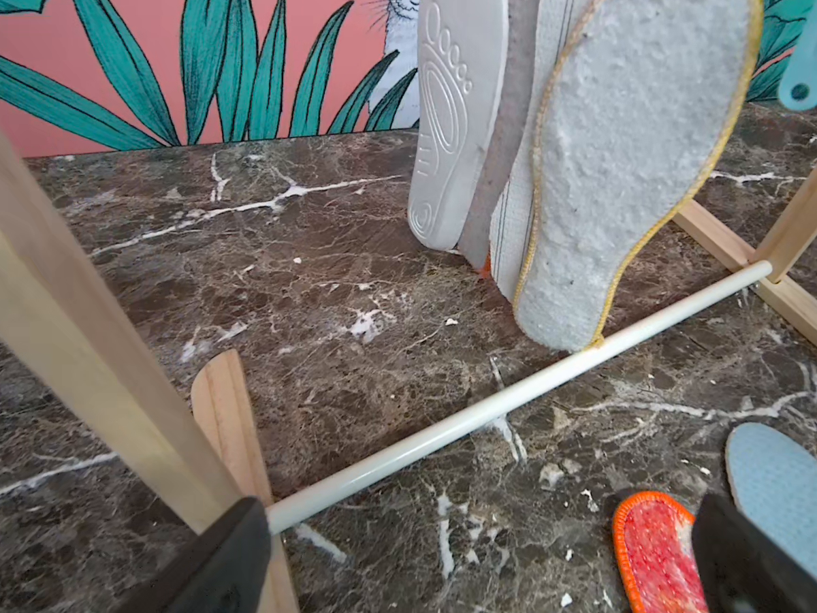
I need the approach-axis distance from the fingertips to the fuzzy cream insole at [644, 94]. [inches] ~5.2 in
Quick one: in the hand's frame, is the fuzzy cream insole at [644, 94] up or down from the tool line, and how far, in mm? Up 60 mm
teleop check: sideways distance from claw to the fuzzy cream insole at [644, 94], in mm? Right 68 mm
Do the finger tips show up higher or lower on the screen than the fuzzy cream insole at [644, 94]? Lower
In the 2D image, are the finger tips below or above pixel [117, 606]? Above
